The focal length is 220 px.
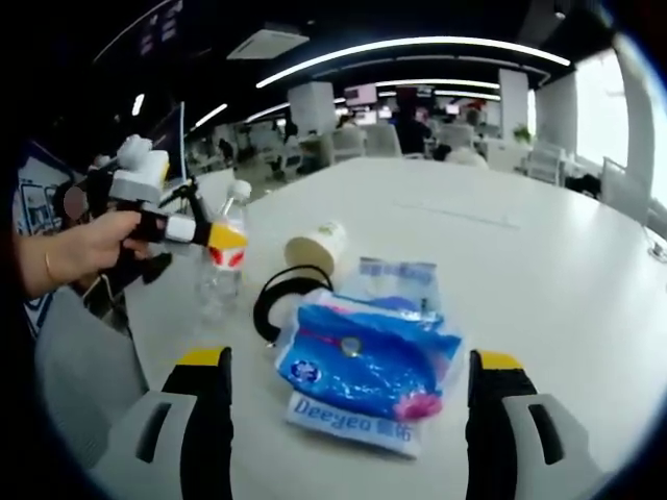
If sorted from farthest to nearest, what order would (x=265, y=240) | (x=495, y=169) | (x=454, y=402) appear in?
1. (x=495, y=169)
2. (x=265, y=240)
3. (x=454, y=402)

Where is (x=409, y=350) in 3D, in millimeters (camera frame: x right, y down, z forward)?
(49, 74, 155)

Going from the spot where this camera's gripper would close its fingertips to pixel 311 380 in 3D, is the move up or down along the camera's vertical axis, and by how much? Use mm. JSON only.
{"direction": "down", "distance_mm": 40}

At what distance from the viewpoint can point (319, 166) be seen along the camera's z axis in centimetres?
350.4

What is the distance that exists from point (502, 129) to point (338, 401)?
590.3cm

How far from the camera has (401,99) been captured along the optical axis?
8.392 ft

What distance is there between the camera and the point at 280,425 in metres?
0.142

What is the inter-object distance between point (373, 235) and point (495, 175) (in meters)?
0.674

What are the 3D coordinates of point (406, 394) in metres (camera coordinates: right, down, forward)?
(0.046, 0.104, 0.137)

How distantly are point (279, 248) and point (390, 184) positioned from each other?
0.398 metres

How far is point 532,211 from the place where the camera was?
412 mm

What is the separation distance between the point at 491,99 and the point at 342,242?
591.7 centimetres

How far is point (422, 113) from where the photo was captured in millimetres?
2605

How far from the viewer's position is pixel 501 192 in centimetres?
53.0

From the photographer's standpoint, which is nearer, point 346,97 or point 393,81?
point 346,97

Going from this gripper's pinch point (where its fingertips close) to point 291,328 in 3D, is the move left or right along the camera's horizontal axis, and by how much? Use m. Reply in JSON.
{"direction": "left", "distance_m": 0.052}

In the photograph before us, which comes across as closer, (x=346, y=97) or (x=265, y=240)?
(x=265, y=240)

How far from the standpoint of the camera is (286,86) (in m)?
4.586

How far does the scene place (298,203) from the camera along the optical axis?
585mm

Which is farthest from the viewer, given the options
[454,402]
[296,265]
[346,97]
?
[346,97]

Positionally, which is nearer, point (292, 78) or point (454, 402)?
point (454, 402)

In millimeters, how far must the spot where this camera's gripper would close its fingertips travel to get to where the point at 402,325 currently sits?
54

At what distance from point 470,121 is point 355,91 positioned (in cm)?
316.3

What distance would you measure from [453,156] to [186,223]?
7.979 feet

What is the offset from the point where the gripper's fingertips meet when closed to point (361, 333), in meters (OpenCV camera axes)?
(0.001, 0.005, 0.034)

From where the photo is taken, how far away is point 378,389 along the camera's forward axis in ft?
0.466

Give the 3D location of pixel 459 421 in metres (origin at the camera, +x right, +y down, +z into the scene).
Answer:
(0.094, 0.138, 0.125)
